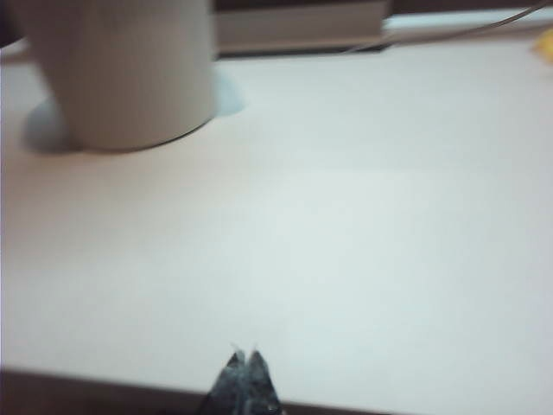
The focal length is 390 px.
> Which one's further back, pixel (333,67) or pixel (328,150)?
Pixel (333,67) is farther.
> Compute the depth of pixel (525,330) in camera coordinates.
225 millimetres.
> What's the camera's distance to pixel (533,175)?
The depth is 338 millimetres.
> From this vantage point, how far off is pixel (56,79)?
The depth is 401 millimetres.
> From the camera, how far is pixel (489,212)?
The camera is 308 millimetres from pixel (489,212).
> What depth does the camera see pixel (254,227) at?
That's 322 millimetres.
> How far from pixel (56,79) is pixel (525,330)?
Straight line: 454 millimetres.
